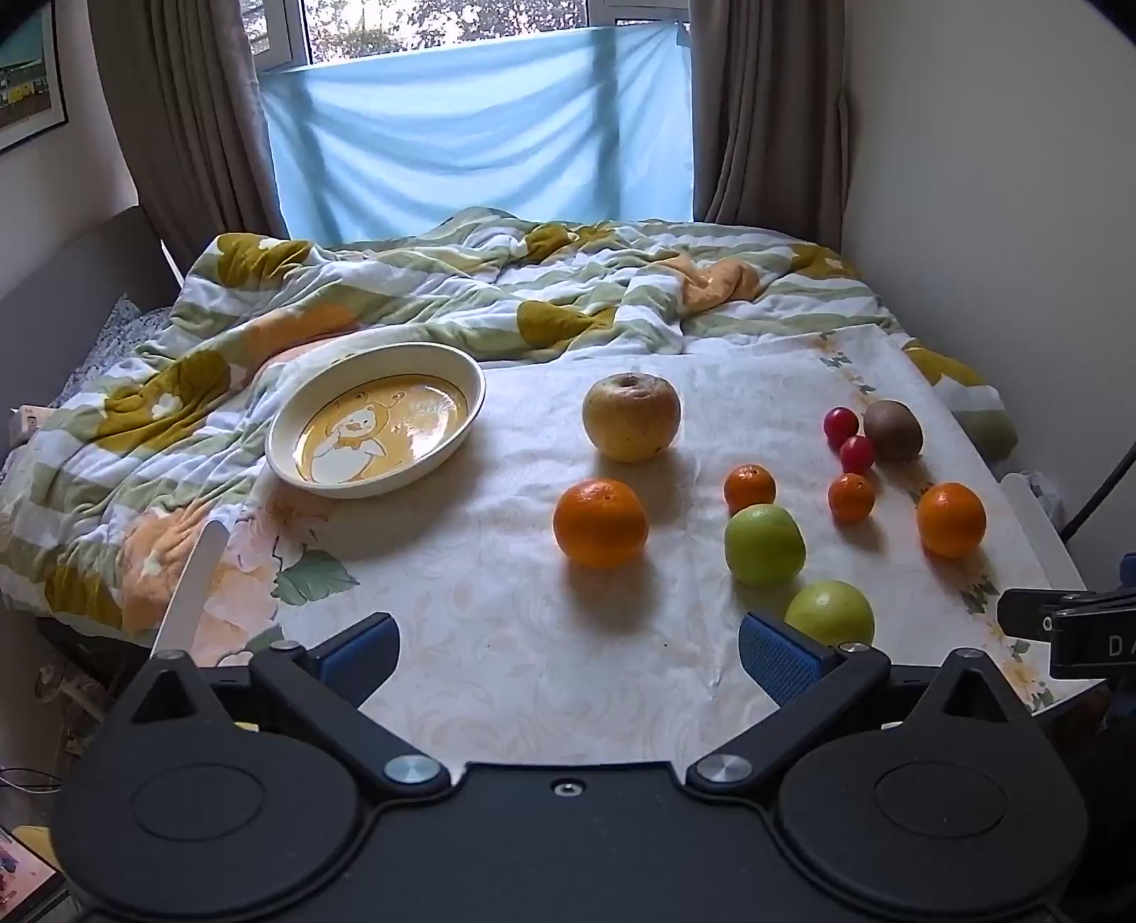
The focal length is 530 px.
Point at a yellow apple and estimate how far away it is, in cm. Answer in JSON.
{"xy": [632, 412], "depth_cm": 35.1}
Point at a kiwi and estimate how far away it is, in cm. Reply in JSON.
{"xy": [893, 427], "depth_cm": 35.7}
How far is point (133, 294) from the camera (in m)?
1.034
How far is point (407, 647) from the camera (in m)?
0.295
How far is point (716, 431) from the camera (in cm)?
40.9
